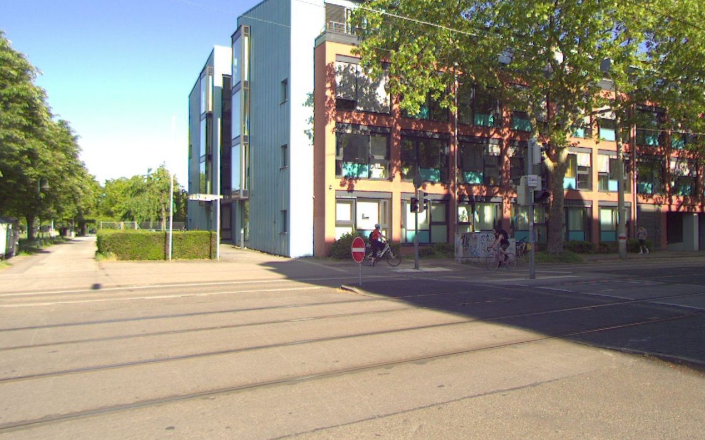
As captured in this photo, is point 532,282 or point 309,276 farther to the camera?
point 309,276

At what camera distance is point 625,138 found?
122 feet

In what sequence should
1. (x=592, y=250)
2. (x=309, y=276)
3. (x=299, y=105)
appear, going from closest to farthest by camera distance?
1. (x=309, y=276)
2. (x=299, y=105)
3. (x=592, y=250)

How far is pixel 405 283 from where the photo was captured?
1326 centimetres

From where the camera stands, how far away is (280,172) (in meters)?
27.9

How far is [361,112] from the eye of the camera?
2741cm

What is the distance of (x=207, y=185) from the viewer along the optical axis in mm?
41562

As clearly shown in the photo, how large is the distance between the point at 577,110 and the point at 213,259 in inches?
823

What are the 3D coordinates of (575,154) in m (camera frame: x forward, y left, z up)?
(34.84, -14.11, 3.99)

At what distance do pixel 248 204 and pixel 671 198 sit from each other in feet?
97.4

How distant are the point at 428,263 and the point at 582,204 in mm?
16873

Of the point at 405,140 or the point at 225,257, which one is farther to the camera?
the point at 405,140

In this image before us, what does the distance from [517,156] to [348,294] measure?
23840 millimetres

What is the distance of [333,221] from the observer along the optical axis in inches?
1073

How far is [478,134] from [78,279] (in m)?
22.4

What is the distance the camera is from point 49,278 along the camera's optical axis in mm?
16025

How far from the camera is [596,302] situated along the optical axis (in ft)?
33.5

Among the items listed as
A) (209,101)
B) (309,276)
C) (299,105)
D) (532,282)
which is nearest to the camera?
(532,282)

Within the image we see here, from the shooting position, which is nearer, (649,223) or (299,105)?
(299,105)

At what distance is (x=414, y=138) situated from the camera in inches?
1149

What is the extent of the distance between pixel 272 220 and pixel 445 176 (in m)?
9.69

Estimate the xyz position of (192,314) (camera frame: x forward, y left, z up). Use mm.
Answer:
(8761, 2564, -1461)

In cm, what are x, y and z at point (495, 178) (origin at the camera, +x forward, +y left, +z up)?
(3189, -828, 236)
